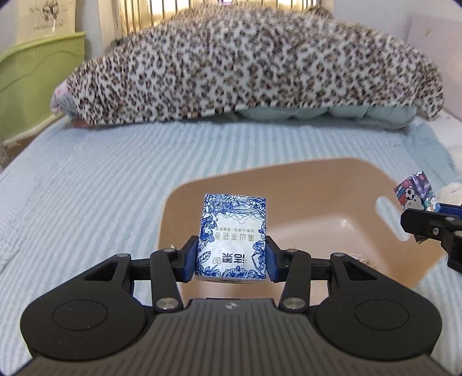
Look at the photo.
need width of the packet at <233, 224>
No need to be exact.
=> Maybe 4 cm.
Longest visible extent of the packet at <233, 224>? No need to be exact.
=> It's 6 cm long.
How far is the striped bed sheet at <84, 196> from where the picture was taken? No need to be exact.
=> The depth is 38 cm.
